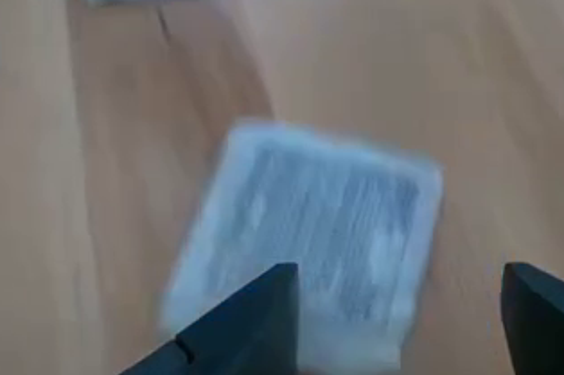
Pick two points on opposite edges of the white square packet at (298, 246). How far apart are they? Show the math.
True span ≈ 5.2 cm
Edges: (194, 218), (423, 281)
Apparent span = √((423 - 194)² + (281 - 218)²) = 238 px
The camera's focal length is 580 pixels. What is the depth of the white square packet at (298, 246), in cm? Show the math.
Distance from the camera = focal length · true span / apparent span = 580 · 5.2 / 238 = 12.7 cm
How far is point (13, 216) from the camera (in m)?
0.122
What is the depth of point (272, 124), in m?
0.140
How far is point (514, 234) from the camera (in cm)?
13.5
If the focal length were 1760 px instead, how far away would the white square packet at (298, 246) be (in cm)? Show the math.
Distance from the camera = focal length · true span / apparent span = 1760 · 5.2 / 238 = 38.5 cm
